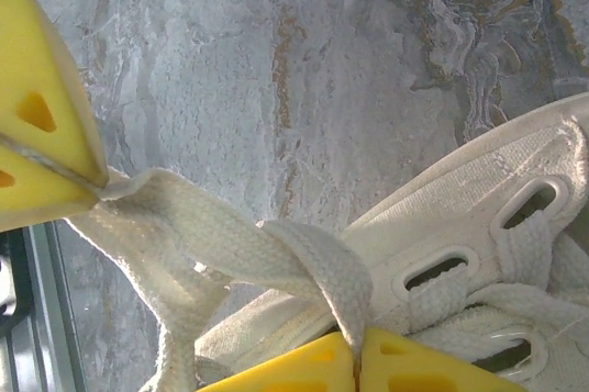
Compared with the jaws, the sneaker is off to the right.
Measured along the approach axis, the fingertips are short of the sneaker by 14 mm.
